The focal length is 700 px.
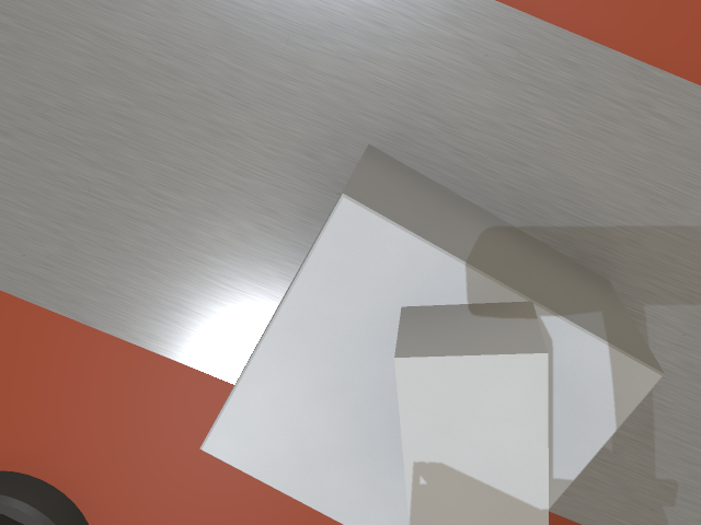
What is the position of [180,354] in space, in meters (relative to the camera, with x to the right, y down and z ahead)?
(-0.087, 0.047, 0.357)

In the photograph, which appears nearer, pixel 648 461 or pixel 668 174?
pixel 668 174

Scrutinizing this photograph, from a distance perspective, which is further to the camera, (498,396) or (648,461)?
(648,461)

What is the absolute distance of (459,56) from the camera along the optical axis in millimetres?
290

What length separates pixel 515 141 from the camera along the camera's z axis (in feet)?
0.981

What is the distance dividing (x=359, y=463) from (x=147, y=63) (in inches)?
7.57

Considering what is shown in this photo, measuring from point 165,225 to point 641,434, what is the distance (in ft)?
0.823

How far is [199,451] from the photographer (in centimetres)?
37.9

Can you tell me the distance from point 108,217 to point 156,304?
49 millimetres

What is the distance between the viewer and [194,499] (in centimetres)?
39.1

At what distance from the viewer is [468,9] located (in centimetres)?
28.3

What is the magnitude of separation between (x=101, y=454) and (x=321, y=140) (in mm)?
219

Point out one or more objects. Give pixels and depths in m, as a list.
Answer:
- box [345,335]: 0.244 m
- block [473,413]: 0.207 m

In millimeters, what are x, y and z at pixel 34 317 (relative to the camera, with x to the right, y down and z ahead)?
(-164, 29, 362)

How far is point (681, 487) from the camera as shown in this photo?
13.68 inches

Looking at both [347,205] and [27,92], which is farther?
[27,92]

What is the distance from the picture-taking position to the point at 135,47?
0.305 meters

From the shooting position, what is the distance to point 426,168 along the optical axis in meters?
0.308
